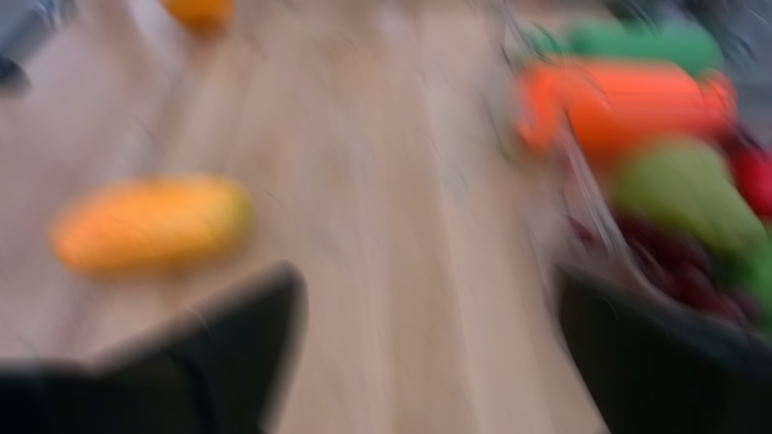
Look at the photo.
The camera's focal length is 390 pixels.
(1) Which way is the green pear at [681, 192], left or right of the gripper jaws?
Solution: Right.
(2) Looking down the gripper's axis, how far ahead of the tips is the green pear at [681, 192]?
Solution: ~0.150 meters.
